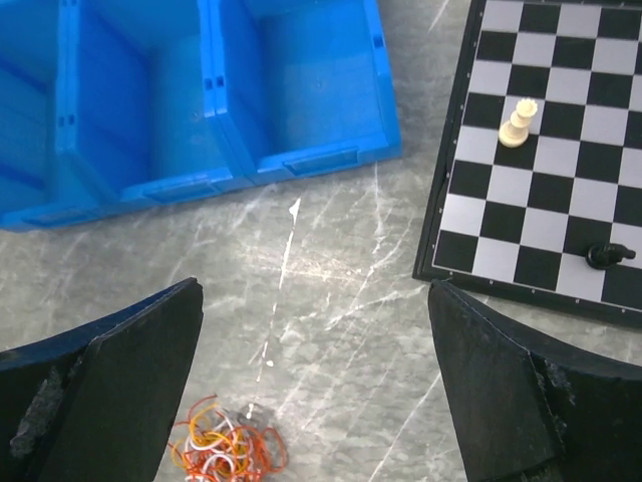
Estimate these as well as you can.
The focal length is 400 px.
- Of the surface at x=552, y=108 and the surface at x=123, y=280, which sits deeper in the scene?
A) the surface at x=552, y=108
B) the surface at x=123, y=280
- B
- Of the surface at x=596, y=347 and the surface at x=245, y=49, which sits deeper in the scene?
A) the surface at x=245, y=49
B) the surface at x=596, y=347
- A
- Camera-to-surface at x=265, y=262 range?
A) 42.0 centimeters
B) 22.6 centimeters
C) 6.6 centimeters
D) 12.2 centimeters
- A
- The surface at x=552, y=108 is how far from the surface at x=123, y=280?
A) 11.0 centimeters
B) 18.1 centimeters
C) 48.6 centimeters
D) 29.7 centimeters
- C
- How far from the surface at x=596, y=347 is the surface at x=286, y=245?
A) 8.0 centimeters
B) 15.6 centimeters
C) 30.5 centimeters
D) 4.1 centimeters
- C
- How far is the surface at x=265, y=262 from the surface at x=245, y=49?
A) 22.3 centimeters
B) 98.8 centimeters
C) 207.7 centimeters
D) 46.9 centimeters
- A
